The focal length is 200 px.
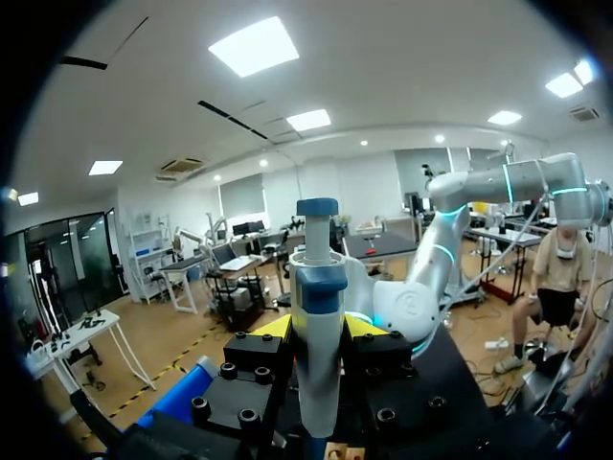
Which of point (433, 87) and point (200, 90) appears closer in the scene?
point (200, 90)

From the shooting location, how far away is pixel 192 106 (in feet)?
5.164

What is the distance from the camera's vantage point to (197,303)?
2.941m

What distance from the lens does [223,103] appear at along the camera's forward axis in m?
1.748

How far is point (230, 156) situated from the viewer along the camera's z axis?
3735 mm

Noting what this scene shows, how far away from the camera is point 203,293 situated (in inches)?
132.47

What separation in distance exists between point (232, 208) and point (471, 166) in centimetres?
726.4

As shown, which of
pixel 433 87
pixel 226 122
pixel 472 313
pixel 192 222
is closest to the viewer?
pixel 472 313

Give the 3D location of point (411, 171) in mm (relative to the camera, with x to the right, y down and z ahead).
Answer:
(2506, -1815, 4746)

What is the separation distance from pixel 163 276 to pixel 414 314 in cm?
445.5

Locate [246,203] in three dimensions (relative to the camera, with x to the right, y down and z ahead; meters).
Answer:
(-2.054, -1.063, 5.684)

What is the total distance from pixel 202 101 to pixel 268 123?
47.85 inches

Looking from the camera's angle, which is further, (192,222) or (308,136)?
(192,222)

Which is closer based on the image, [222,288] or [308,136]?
[222,288]

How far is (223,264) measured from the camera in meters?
2.133

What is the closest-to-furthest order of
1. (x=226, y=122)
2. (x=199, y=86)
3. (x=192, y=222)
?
(x=199, y=86) → (x=226, y=122) → (x=192, y=222)

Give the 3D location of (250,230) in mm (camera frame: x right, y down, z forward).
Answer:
(-1912, -268, 5688)

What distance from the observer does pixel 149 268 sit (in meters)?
3.117

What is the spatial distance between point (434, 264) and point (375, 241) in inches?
76.83

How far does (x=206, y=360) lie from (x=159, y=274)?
4216 mm

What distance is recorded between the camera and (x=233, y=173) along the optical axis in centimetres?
486.4

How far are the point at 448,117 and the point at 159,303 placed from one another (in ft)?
21.084

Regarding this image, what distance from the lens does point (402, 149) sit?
4.684m
